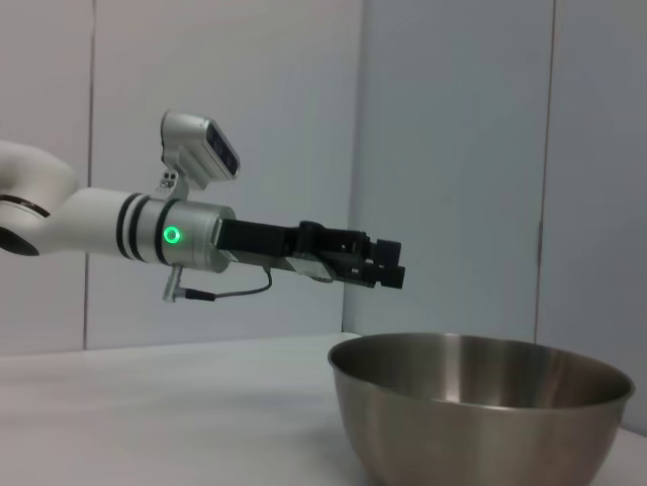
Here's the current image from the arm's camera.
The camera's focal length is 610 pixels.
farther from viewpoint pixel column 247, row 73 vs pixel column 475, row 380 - pixel column 247, row 73
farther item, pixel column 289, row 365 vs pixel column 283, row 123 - pixel column 283, row 123
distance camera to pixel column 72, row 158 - 0.789 meters
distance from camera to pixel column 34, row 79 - 0.757 meters
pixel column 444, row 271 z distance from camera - 0.842 meters
